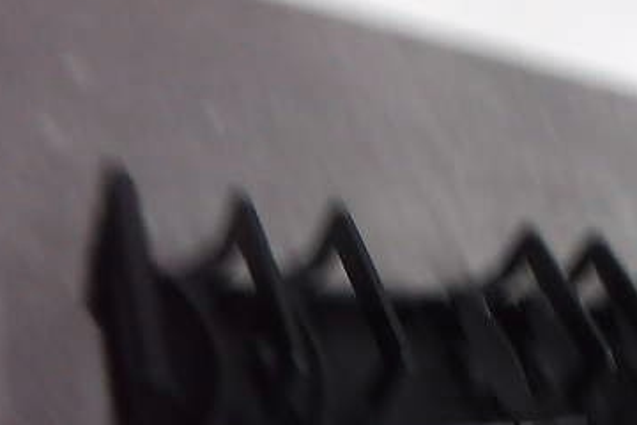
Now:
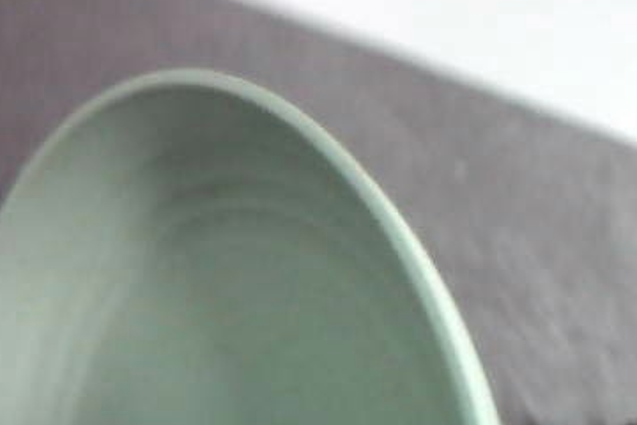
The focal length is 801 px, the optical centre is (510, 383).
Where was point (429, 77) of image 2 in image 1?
[518, 58]
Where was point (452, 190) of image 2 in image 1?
[539, 132]
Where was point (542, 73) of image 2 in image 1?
[614, 45]
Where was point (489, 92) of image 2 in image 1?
[571, 68]
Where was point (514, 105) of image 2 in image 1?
[593, 76]
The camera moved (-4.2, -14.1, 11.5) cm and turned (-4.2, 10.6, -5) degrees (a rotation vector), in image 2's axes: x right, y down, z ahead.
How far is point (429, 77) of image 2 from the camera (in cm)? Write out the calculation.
Match in image 1: (518, 58)
Lens distortion: small
Without the rotation = (518, 58) rotated by (4.2, -10.6, 5) degrees = (399, -22)
Parallax in y = -22 - 77 = -99 px
Pixels from centre = -22 - 383 = -405 px
Depth = (focal length * move down - pixels from centre * move ahead) / parallax = (801 * (-14.1) - (-405) * 11.5) / (-99) = (-11294.1 - (-4657.5)) / (-99) = -6636.6 / (-99) = 67.0 cm
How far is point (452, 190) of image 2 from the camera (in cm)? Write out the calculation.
Match in image 1: (539, 132)
Lens distortion: small
Without the rotation = (539, 132) rotated by (4.2, -10.6, 5) degrees = (414, 61)
Parallax in y = 61 - 190 = -129 px
Pixels from centre = 61 - 383 = -322 px
Depth = (focal length * move down - pixels from centre * move ahead) / parallax = (801 * (-14.1) - (-322) * 11.5) / (-129) = (-11294.1 - (-3703)) / (-129) = -7591.1 / (-129) = 58.8 cm
